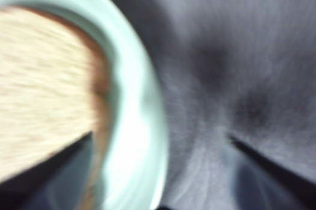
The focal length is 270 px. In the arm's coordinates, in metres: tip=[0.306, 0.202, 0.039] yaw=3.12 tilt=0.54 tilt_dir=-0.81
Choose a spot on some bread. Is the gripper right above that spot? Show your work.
Bread: pixel (26, 91)
Going straight down, the gripper lands at: (161, 136)
Offset right in the picture ≈ -0.090 m
Offset up in the picture ≈ 0.020 m
Picture right, in the arm's axes = (cos(yaw), sin(yaw)) = (cos(3.12), sin(3.12)) = (-1.000, 0.022)
Picture up, in the arm's axes = (-sin(yaw), cos(yaw)) = (-0.022, -1.000)
Move = offset right × picture right + offset up × picture up = -0.090 × (-1.000, 0.022) + 0.020 × (-0.022, -1.000) = (0.090, -0.022) m
Target = tip + move = (0.306, 0.202) + (0.090, -0.022) = (0.396, 0.180) m
Length of the move = √(0.090² + (-0.022)²) = 0.093 m
Lined up (within 0.02 m)? 0.093 ≥ 0.02, so no
